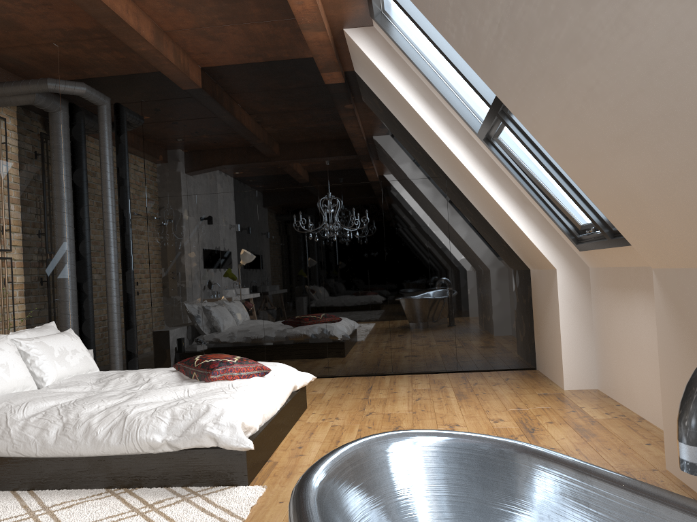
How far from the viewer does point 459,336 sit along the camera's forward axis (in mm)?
6151

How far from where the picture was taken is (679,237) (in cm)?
248

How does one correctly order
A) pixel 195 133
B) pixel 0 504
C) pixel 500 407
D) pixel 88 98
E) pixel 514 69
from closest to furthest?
pixel 514 69, pixel 0 504, pixel 500 407, pixel 88 98, pixel 195 133

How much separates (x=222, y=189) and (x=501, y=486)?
532 centimetres

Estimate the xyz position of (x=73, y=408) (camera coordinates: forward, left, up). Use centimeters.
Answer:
(337, 154, -82)

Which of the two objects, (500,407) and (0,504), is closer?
(0,504)

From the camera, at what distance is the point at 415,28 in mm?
4447

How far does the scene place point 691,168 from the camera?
1999mm

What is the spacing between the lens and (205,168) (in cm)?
645

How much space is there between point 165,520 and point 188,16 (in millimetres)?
4189

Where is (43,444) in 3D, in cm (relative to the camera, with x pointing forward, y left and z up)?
(318, 161, -97)

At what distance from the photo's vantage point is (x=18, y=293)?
16.1 feet

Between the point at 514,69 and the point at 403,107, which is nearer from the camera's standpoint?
the point at 514,69

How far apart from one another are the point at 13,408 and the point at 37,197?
95.1 inches

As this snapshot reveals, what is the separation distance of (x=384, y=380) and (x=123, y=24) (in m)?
3.89

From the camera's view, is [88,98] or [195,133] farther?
[195,133]

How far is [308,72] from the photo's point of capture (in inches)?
250

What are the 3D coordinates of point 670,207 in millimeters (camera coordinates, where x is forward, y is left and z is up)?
(2345, -1252, 208)

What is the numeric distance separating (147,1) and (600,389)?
4837 millimetres

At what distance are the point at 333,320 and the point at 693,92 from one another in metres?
4.85

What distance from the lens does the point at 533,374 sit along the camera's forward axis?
18.9 ft

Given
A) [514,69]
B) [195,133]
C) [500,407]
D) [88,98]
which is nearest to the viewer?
[514,69]

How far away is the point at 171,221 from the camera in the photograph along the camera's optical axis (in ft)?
21.2
